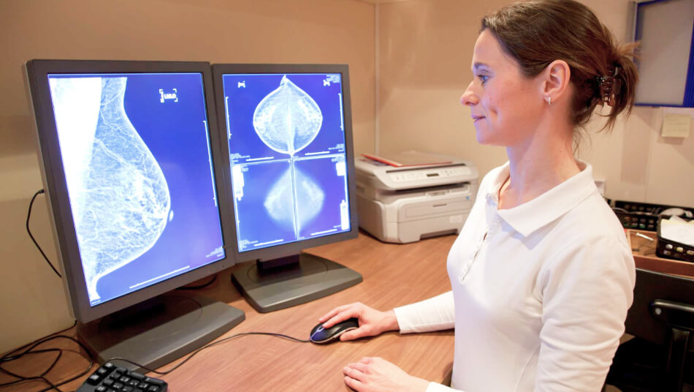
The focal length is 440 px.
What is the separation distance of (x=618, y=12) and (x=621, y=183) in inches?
24.0

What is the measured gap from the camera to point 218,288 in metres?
1.29

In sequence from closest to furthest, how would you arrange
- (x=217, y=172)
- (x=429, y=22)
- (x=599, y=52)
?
(x=599, y=52)
(x=217, y=172)
(x=429, y=22)

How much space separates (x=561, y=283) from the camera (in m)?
0.71

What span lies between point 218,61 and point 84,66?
1.99 feet

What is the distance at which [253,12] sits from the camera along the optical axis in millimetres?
1527

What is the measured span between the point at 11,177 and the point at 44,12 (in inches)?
15.5

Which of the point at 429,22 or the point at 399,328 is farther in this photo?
the point at 429,22

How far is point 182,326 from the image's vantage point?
3.45 feet

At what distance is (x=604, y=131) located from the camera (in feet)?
5.24

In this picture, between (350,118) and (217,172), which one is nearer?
(217,172)

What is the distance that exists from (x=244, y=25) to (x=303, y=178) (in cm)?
60

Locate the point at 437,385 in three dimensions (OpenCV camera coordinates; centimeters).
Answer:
(18, 36, 85)

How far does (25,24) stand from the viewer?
1.02 meters

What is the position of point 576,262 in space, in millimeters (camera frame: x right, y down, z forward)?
(361, 104, 696)

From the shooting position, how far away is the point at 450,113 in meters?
1.95

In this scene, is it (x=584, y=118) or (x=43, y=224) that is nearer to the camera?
(x=584, y=118)

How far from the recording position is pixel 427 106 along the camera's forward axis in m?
2.01

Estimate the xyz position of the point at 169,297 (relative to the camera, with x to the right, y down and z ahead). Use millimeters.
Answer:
(-473, 270, 1184)

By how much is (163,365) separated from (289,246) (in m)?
0.47

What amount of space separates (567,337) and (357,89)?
1555 millimetres

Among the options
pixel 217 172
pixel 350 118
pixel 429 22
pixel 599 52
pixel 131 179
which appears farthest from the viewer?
pixel 429 22

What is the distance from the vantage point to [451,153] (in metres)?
2.00
